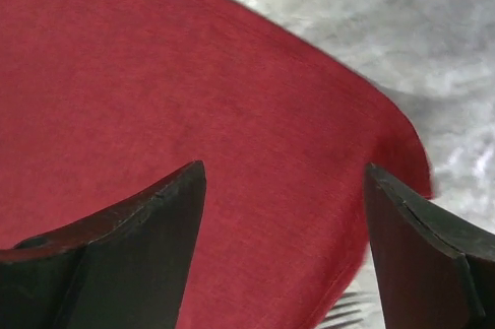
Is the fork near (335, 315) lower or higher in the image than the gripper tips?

Lower.

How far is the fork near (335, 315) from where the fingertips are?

173 millimetres.

